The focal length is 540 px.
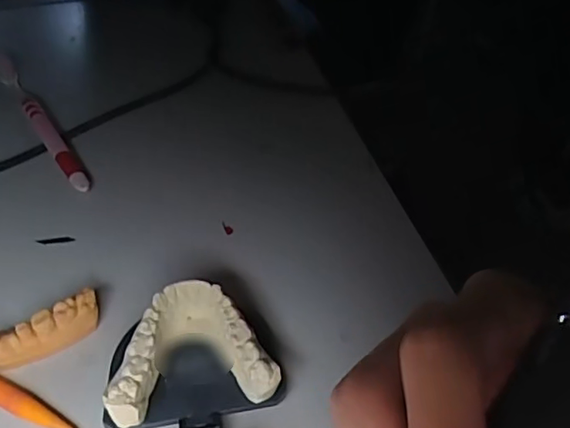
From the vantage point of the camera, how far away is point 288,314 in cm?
27.0

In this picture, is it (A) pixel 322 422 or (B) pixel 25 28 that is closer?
(A) pixel 322 422

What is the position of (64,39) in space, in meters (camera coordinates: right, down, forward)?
(-0.212, -0.167, 0.533)

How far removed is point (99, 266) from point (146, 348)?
8.4 cm

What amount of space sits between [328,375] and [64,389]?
0.383 ft

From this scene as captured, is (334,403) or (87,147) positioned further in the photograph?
(87,147)

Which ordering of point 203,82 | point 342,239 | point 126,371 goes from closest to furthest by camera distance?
point 126,371, point 342,239, point 203,82

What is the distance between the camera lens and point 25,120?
1.195ft

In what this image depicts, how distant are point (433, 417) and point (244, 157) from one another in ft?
0.88

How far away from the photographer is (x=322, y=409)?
0.23 meters

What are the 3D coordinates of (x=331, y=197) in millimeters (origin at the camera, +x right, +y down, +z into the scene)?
(29, -10, 335)

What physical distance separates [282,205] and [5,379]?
0.17 meters

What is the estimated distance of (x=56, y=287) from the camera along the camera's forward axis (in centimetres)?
28.4

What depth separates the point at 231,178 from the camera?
349 millimetres

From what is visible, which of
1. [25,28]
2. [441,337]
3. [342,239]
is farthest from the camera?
[25,28]

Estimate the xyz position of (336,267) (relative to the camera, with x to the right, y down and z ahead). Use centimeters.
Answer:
(2.8, 2.9, 29.2)

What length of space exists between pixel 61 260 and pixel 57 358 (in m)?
0.06

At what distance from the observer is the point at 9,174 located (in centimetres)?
33.5

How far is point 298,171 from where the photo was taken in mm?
358

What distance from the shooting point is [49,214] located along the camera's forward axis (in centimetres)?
31.6

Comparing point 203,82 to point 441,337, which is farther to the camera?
point 203,82

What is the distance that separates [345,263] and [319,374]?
6.8 cm

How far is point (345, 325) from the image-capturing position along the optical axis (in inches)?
10.42
